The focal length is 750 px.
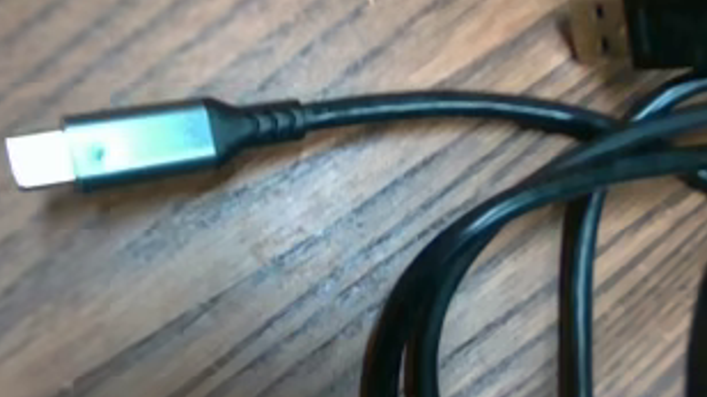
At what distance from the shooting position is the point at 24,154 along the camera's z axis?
4.28 inches

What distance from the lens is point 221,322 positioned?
0.406 feet

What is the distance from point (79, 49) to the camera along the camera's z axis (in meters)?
0.133

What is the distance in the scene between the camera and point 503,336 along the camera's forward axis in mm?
127

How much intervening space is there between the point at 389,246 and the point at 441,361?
0.070 ft

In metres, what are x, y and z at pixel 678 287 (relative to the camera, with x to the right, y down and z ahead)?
(0.059, 0.016, 0.132)

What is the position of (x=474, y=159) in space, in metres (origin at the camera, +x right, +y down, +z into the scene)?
(0.022, -0.007, 0.134)

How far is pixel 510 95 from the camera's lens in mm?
134

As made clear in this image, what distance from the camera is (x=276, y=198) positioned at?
0.424 ft

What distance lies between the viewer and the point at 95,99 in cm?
13.1

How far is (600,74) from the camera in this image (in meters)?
0.140

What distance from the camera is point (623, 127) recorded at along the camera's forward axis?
5.16 inches

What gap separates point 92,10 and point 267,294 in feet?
0.194

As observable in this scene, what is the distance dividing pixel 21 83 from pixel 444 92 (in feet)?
0.237

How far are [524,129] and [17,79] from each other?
0.292 feet

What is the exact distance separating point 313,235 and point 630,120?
61 millimetres

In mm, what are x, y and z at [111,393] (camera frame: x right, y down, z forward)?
(-38, 31, 120)

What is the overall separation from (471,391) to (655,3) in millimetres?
73
